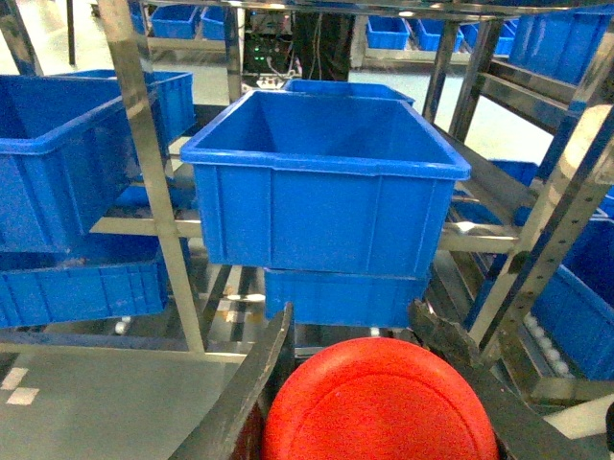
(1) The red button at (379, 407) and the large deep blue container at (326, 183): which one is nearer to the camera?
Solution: I'd say the red button.
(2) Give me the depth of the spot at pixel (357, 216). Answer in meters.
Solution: Roughly 0.496 m.
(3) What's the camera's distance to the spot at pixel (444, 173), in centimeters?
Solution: I'd say 45.5 cm.
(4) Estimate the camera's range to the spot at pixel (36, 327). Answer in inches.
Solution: Roughly 45.1 in.
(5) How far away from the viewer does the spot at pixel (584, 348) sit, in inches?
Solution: Maybe 32.4 in.
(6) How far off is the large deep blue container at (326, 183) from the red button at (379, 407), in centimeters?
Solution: About 42.0 cm.
